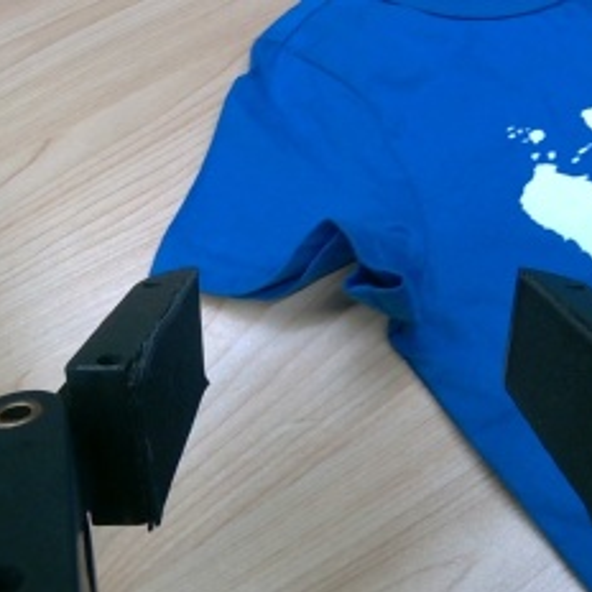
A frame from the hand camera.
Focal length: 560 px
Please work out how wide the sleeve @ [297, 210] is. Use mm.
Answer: around 95 mm
